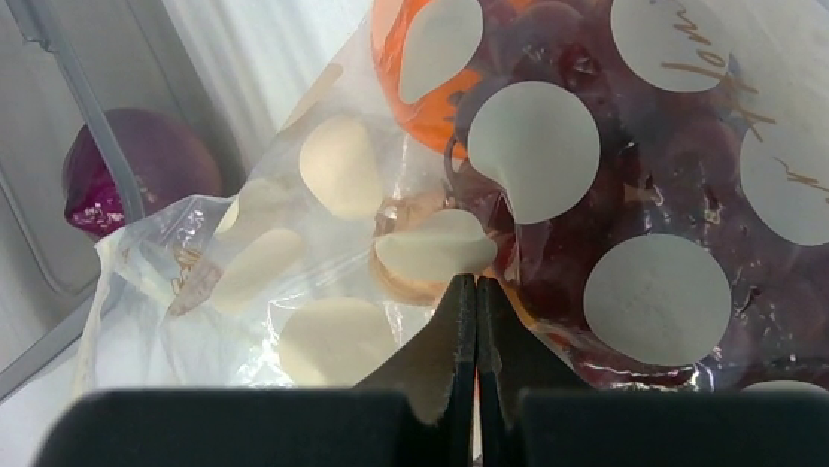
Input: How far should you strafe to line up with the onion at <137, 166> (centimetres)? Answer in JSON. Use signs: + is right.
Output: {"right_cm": -13.4}
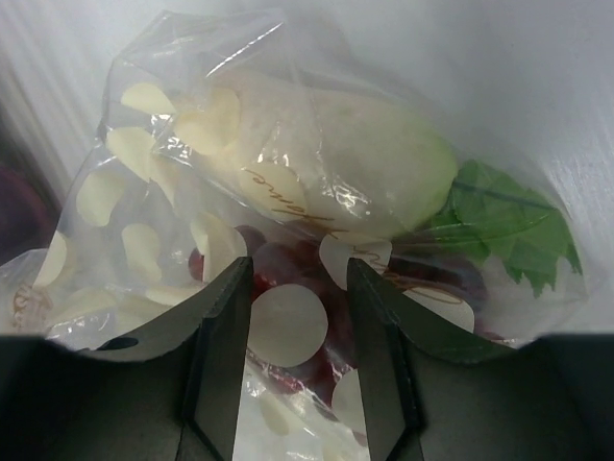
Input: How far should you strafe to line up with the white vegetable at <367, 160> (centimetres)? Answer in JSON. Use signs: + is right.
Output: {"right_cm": 2.5}
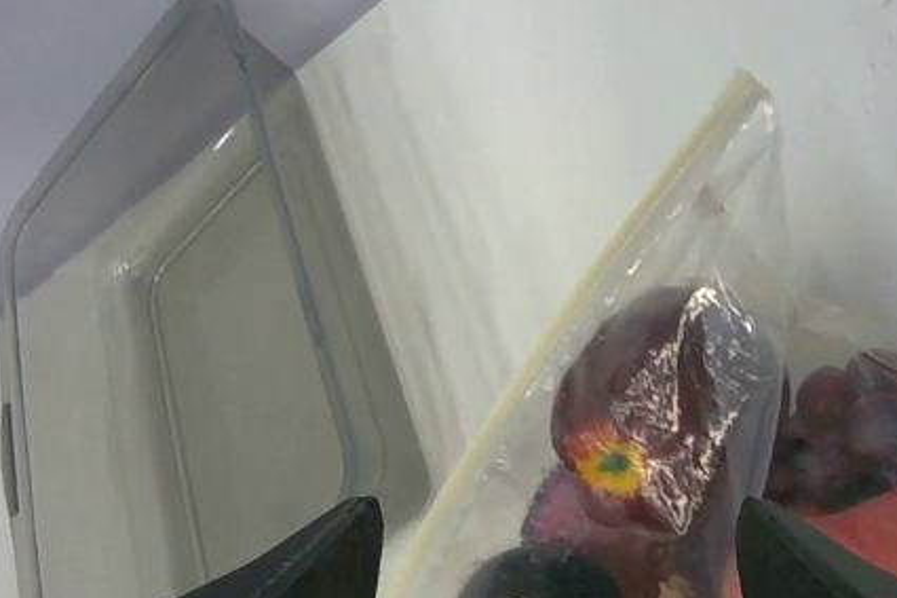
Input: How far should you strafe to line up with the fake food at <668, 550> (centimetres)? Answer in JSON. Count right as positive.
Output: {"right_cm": 3.3}
